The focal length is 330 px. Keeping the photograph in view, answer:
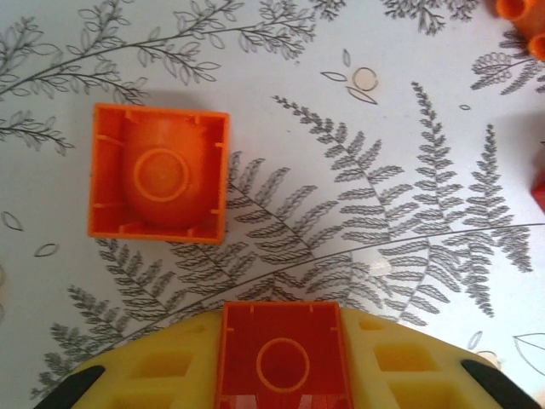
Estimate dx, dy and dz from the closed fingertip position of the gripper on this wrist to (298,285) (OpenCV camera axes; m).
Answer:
(0.005, -0.010, 0.007)

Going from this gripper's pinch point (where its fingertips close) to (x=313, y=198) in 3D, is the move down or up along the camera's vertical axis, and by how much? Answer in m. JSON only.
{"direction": "up", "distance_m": 0.036}

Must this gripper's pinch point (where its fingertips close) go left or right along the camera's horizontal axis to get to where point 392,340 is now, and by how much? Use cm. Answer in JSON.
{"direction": "right", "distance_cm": 2.4}

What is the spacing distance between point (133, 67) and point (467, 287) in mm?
123

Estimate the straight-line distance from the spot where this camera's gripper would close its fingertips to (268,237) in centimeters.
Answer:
2.6

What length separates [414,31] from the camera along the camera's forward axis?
102 mm

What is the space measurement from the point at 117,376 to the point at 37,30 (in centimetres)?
9.4

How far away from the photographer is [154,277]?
0.097 m

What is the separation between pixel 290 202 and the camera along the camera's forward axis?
100mm

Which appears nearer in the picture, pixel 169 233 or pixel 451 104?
pixel 169 233

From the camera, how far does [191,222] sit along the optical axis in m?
0.086

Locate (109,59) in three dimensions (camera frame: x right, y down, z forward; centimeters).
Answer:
(-4.8, -4.2, 9.4)

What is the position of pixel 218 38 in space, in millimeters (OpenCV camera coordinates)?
(-17, -49, 97)

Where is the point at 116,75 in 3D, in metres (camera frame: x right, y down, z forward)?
(-0.046, -0.037, 0.094)

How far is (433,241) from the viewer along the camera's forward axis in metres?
0.105

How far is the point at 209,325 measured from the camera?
82 mm

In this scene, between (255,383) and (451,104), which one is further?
(451,104)

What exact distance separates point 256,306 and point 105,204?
0.046m

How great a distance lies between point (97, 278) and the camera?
0.314 ft

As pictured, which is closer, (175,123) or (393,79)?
(175,123)

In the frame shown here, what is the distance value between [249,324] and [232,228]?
2.8cm

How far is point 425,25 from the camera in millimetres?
102

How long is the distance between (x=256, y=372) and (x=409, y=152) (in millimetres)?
77

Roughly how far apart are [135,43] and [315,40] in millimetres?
53

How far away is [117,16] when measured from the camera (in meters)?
0.094
